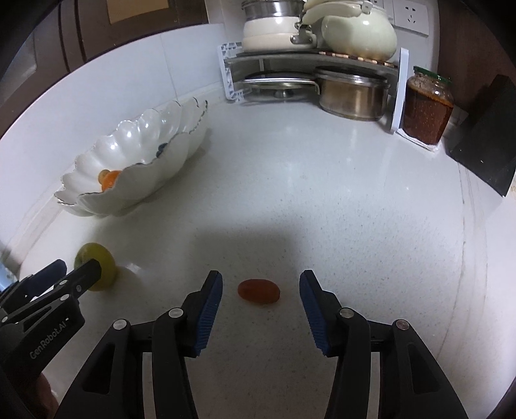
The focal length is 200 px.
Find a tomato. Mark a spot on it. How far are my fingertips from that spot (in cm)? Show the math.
Where the fingertips would meet: at (262, 276), depth ≈ 12.9 cm
Tomato: at (259, 291), depth ≈ 13.3 cm
Ahead = object depth - fingertip depth = 13.3 - 12.9 = 0.4 cm
Right of the fingertips ≈ -0.2 cm
Down from the fingertips ≈ 1.2 cm
Distance = √(ahead² + right² + down²) = √(0.4² + (-0.2)² + 1.2²) = 1.3 cm
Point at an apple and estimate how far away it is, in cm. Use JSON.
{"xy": [95, 255], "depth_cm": 13.4}
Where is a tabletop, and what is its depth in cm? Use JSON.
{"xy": [322, 193], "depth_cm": 20.3}
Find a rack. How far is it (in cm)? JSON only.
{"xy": [398, 97], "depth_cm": 21.7}
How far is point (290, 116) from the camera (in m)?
0.350
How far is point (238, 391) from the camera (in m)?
0.096
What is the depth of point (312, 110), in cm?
36.9
